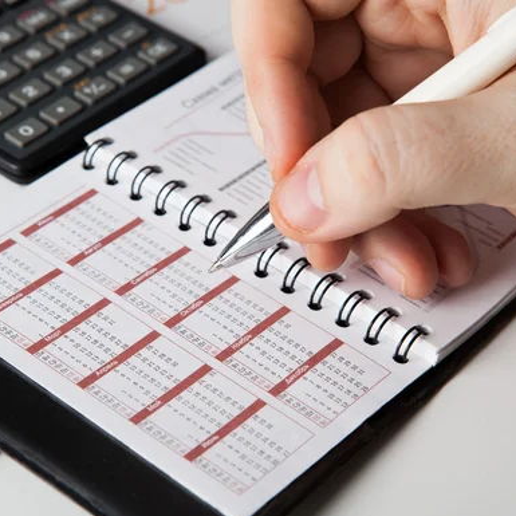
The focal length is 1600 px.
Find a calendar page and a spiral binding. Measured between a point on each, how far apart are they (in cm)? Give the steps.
Calendar page: at (157, 337), depth ≈ 36.5 cm
Spiral binding: at (264, 256), depth ≈ 38.5 cm
Gap across the image ≈ 3.1 cm
Depth gap = 38.5 − 36.5 = 2.0 cm
Total distance = √(gap across the image² + depth gap²) = √(3.1² + 2.0²) = 3.7 cm
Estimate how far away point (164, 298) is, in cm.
37.5
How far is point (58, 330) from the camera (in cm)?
36.6
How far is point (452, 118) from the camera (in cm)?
33.5
